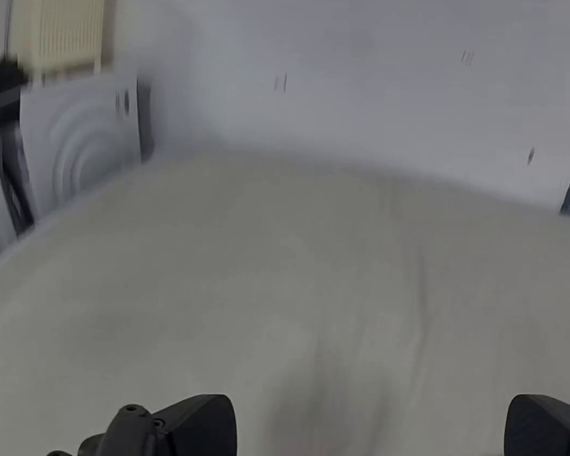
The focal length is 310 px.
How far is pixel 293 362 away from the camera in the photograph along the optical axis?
0.37 m

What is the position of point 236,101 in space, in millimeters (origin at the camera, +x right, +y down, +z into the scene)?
(-213, -498, 1174)

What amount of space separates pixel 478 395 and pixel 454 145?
93.4 cm

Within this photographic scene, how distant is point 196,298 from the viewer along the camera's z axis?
0.47m

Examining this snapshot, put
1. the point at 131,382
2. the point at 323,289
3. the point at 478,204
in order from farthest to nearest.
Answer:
the point at 478,204
the point at 323,289
the point at 131,382

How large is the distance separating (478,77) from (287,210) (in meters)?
0.82

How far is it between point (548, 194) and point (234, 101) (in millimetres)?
1320

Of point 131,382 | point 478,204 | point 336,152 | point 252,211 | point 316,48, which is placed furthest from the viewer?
point 336,152

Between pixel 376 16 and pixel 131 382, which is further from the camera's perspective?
pixel 376 16

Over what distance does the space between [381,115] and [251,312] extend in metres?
0.87

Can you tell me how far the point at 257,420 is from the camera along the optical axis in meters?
0.30

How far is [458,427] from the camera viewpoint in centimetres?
27.0

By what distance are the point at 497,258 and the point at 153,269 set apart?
2.359 feet

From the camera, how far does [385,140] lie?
106.0 cm

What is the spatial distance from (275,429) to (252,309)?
0.19 m

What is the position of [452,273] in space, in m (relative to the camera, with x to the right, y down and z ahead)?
(0.321, 0.086, 0.527)

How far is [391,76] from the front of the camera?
0.95 meters

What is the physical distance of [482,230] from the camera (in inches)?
27.17

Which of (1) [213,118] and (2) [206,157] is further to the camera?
(1) [213,118]

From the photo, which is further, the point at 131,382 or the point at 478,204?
the point at 478,204

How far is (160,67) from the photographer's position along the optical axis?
3.958ft

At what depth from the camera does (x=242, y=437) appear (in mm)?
285

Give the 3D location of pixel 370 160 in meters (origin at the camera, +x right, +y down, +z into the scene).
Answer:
(0.310, -0.256, 1.110)
